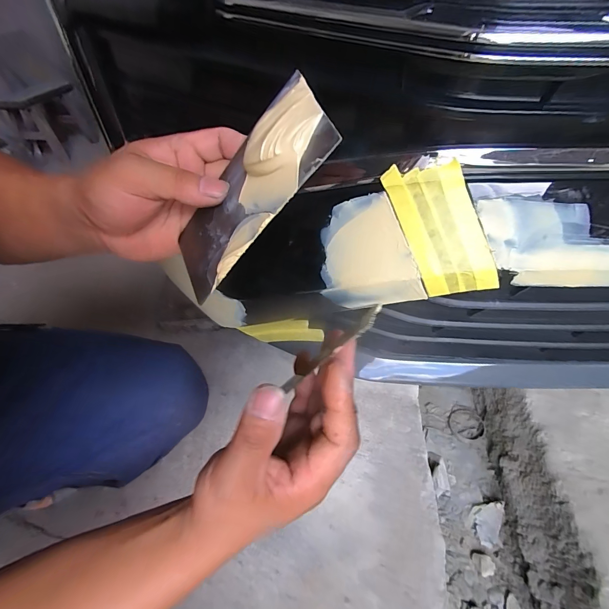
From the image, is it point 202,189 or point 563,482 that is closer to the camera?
point 202,189

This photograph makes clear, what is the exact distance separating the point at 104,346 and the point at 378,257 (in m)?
0.338

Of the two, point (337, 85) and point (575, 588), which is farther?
point (575, 588)

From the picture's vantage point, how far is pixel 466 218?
9.21 inches

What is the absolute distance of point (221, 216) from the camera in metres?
0.216

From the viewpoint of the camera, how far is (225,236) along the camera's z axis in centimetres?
20.8

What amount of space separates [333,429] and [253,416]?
0.045 meters

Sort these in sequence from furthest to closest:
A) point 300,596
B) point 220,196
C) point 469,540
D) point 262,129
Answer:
point 469,540, point 300,596, point 220,196, point 262,129

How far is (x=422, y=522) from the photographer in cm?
55.4

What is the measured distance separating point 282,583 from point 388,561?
0.165 metres

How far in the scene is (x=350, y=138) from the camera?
0.245 m

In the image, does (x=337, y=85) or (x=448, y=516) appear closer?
(x=337, y=85)

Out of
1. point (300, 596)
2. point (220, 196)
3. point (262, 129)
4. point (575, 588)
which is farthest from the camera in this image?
point (575, 588)

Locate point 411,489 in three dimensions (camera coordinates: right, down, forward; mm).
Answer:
(190, 327, 586)

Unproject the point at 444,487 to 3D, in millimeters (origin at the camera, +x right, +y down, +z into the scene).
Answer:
(306, 400, 724)

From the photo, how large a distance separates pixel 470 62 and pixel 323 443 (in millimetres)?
214

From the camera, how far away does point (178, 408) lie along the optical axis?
0.381 m

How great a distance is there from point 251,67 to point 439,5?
0.128 metres

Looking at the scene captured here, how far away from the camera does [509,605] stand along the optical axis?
2.024 ft

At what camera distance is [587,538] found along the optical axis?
538 mm

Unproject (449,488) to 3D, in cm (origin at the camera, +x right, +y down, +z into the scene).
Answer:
(32.1, 40.8, 73.3)

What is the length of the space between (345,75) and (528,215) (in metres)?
0.153

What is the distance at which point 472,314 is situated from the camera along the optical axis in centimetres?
31.1
